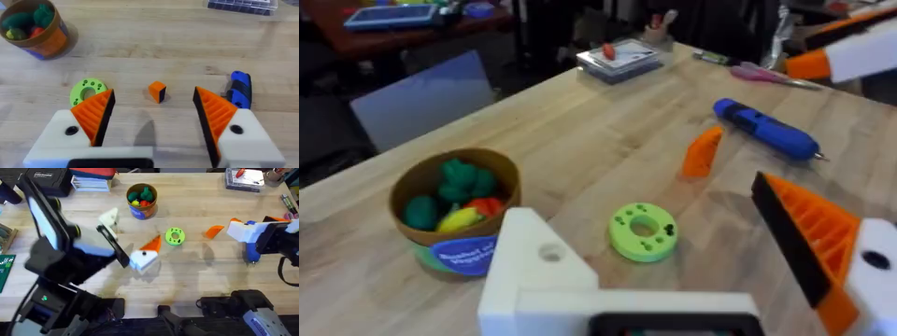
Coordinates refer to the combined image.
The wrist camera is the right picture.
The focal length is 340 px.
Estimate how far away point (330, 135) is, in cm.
126.9
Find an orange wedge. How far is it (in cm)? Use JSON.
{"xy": [702, 152], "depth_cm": 51.7}
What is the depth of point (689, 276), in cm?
40.8
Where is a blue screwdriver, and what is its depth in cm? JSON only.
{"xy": [766, 130], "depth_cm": 60.7}
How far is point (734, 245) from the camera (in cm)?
44.6
